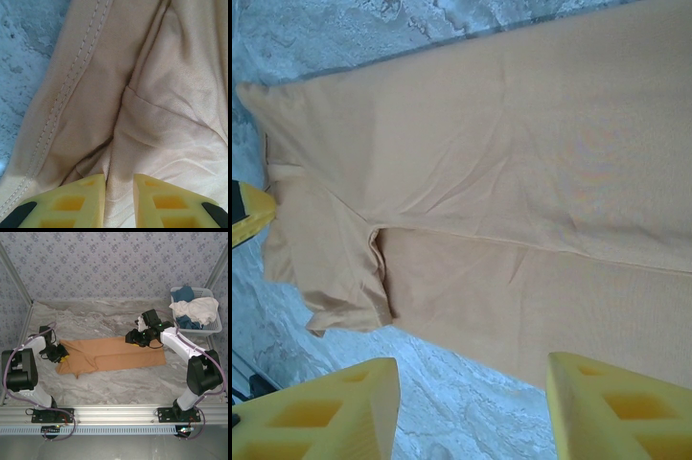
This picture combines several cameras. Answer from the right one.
sideways offset the shirt located at (543, 192) vs gripper
Measure in meters.
My estimate is 0.043 m right.
What distance along the pointing axis separates the jaws from the shirt located at (543, 192), in meters?
Still 0.134 m.
